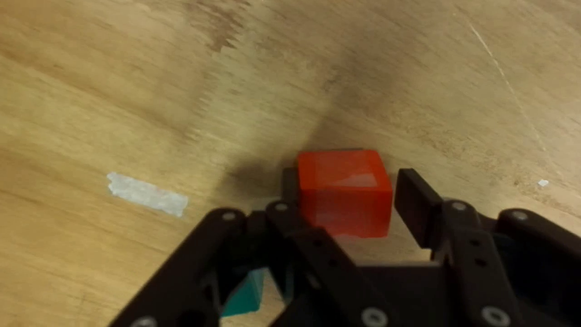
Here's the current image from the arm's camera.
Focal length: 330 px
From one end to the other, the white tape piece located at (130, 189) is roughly 1.5 in.
